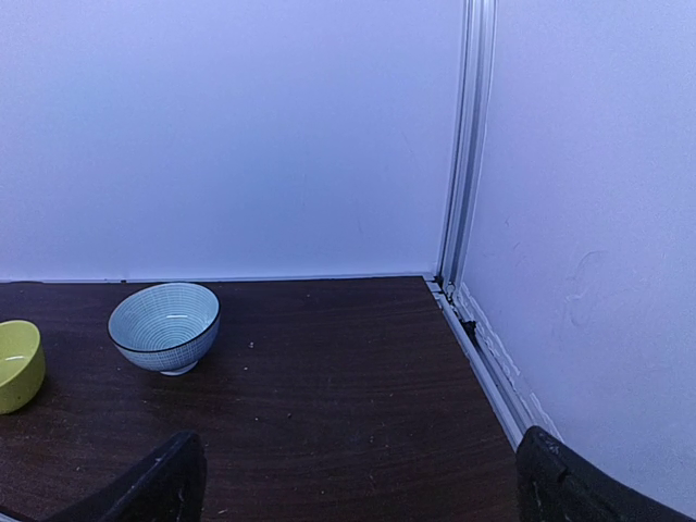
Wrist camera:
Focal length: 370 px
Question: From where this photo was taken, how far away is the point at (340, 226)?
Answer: Looks like 0.493 meters.

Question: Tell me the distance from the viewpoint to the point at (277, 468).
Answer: Approximately 0.240 meters.

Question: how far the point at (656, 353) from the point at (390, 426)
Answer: That's roughly 0.213 meters.

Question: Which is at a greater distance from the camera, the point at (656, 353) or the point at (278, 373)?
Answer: Farther: the point at (278, 373)

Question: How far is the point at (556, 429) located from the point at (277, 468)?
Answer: They're about 0.256 meters apart.

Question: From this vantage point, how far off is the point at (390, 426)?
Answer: It's about 0.281 meters away.

